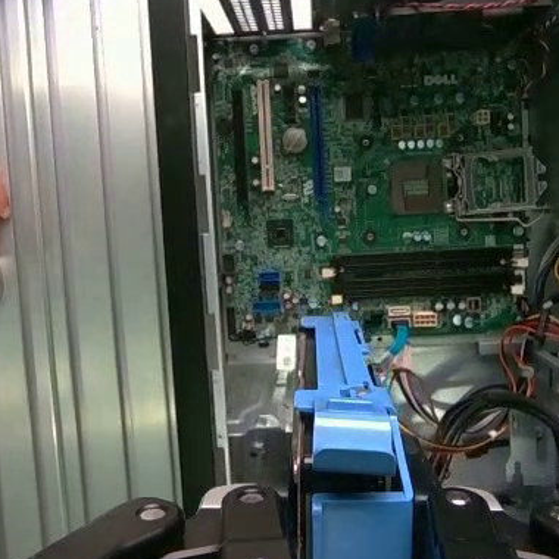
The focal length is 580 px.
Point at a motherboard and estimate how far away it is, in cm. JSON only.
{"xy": [381, 186], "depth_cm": 46.0}
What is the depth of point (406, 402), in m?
0.46
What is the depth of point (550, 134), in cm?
42.3
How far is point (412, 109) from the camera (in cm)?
45.6
